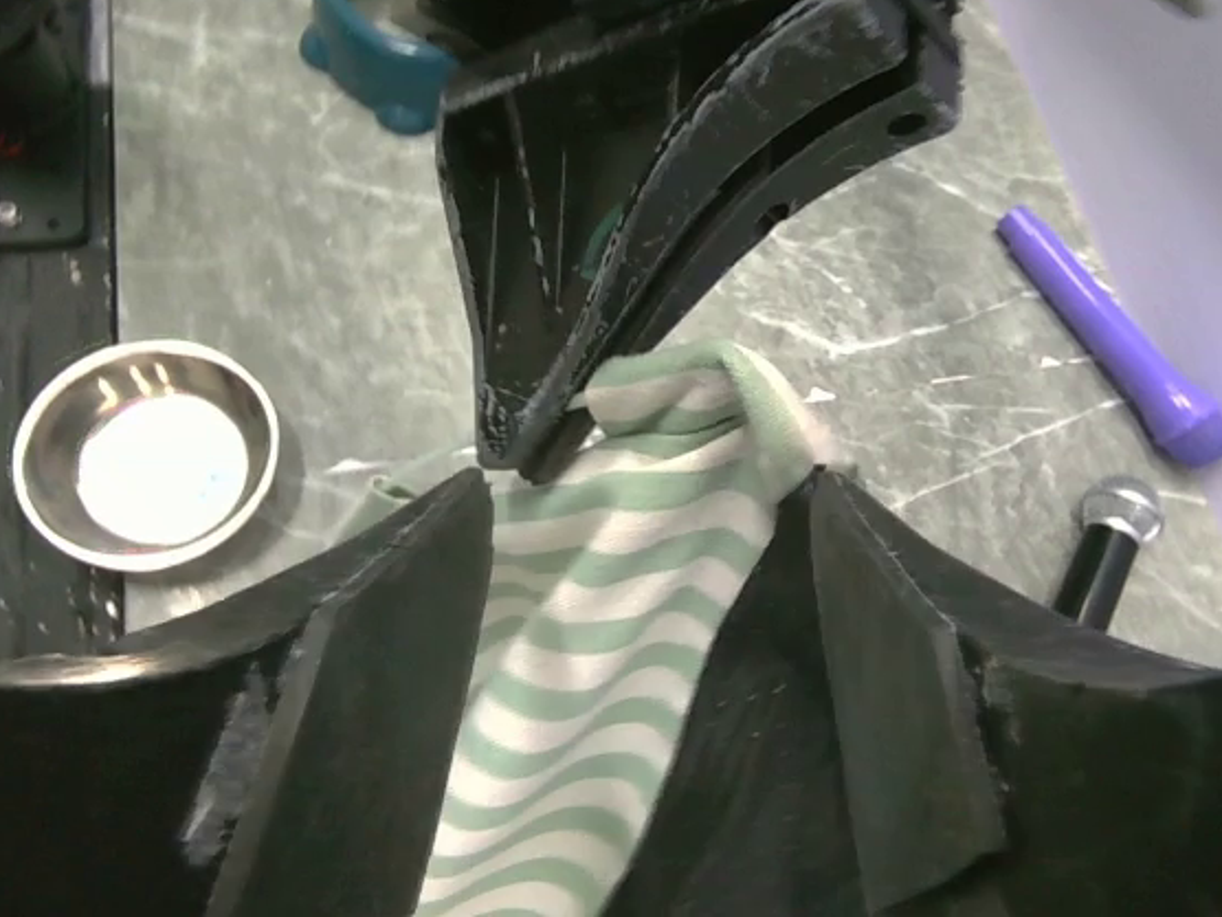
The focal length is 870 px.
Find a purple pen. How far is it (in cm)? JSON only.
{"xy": [1179, 412], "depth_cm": 61.3}
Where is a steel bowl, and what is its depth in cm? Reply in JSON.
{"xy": [148, 445], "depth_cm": 46.3}
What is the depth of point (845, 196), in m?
0.66
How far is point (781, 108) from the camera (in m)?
0.15
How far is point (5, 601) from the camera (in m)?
0.42
